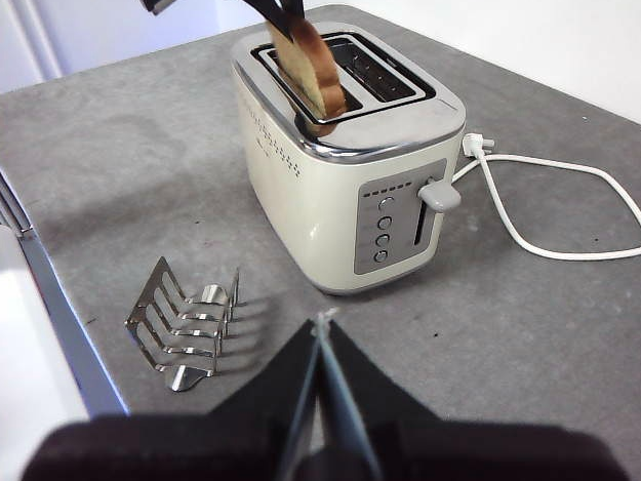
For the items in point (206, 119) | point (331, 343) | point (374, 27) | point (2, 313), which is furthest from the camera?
point (374, 27)

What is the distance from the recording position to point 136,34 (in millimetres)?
1427

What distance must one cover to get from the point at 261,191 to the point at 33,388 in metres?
0.28

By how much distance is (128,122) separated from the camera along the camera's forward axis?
70.6cm

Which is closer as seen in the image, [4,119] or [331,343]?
[331,343]

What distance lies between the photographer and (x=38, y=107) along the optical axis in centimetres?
74.1

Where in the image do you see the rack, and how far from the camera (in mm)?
[188,323], 448 mm

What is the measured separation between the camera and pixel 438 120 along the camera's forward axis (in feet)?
1.21

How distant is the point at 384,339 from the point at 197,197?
299 mm

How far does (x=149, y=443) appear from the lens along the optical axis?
0.177 ft

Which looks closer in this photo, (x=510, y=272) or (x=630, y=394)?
(x=630, y=394)

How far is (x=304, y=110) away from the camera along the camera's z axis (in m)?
0.37

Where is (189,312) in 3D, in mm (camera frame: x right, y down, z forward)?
(-129, 71, 457)

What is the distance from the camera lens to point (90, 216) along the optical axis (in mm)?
558

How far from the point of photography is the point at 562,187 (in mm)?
587

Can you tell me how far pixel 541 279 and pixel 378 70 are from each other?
0.888 ft

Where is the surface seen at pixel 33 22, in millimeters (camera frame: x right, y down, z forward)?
(-778, -593, 1262)

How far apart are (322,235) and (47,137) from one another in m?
0.51
